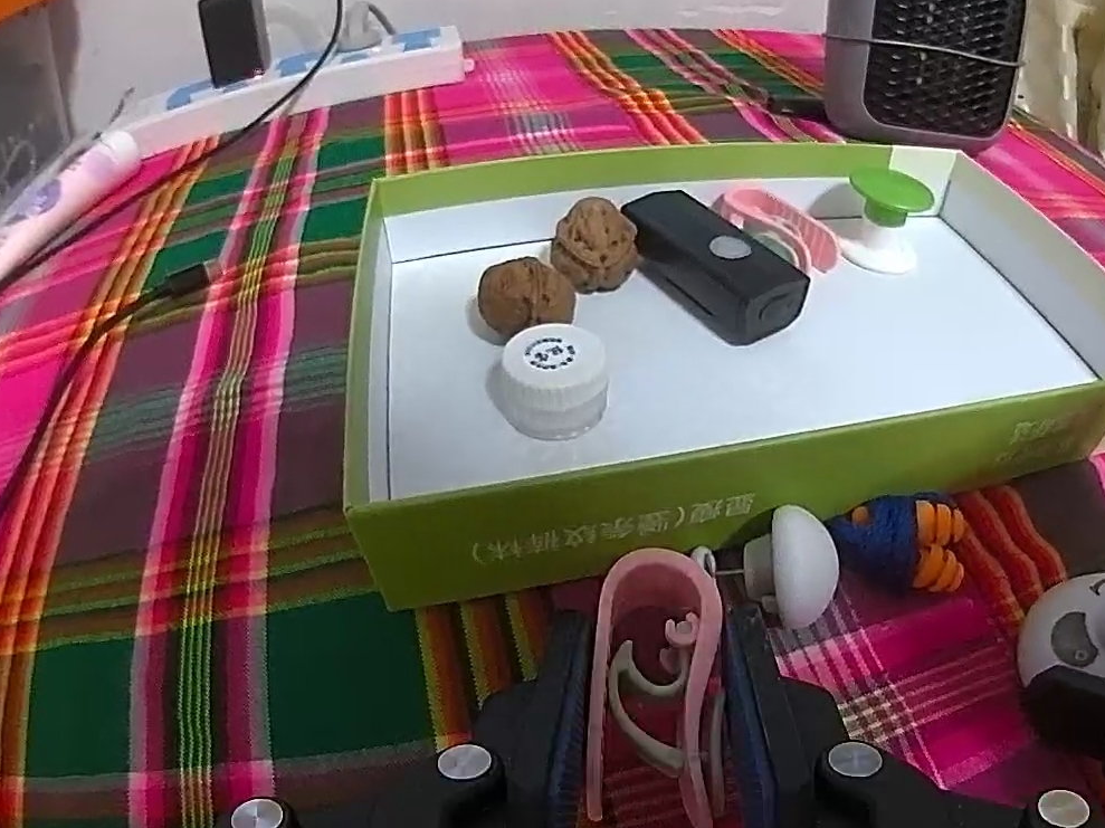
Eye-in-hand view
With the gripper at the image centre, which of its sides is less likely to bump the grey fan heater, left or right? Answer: left
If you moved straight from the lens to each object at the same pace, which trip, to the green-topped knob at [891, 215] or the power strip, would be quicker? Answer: the green-topped knob
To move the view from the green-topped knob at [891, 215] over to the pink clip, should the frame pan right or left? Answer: left
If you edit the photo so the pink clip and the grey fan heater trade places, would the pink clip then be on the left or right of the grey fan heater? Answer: right
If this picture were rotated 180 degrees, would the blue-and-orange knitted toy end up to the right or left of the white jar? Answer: left
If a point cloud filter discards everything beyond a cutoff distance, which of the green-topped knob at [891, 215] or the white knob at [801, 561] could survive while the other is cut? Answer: the white knob
